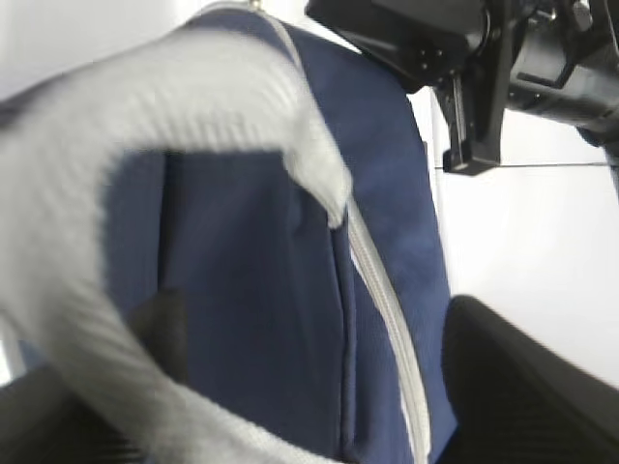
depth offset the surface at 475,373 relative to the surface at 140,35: -9.3in.
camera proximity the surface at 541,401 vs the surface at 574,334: The surface at 541,401.
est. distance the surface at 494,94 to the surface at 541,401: 7.0in.
